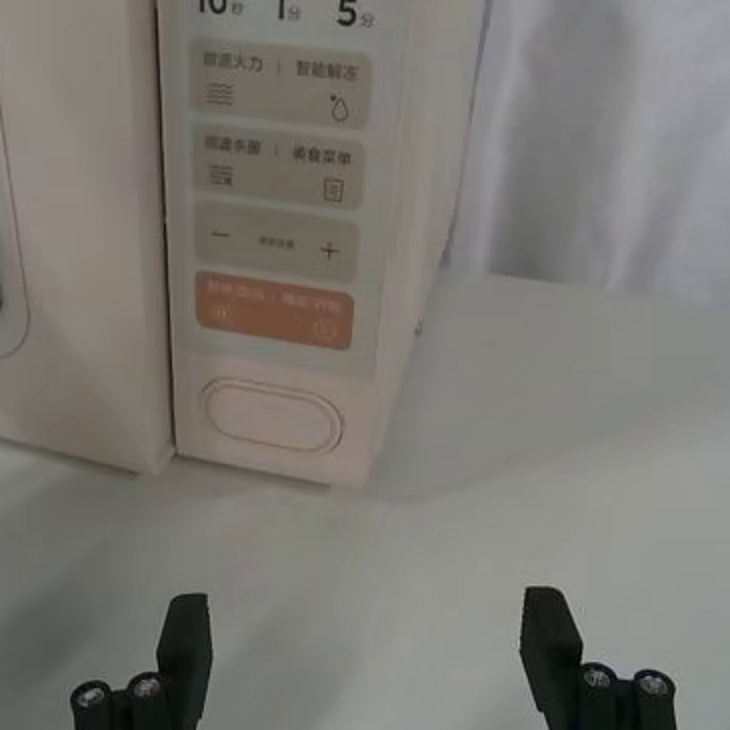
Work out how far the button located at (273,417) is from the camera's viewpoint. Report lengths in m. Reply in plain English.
In this image, the depth of the button located at (273,417) is roughly 0.306 meters.
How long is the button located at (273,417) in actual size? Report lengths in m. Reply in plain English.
Measured along its longest side, the button located at (273,417) is about 0.055 meters.
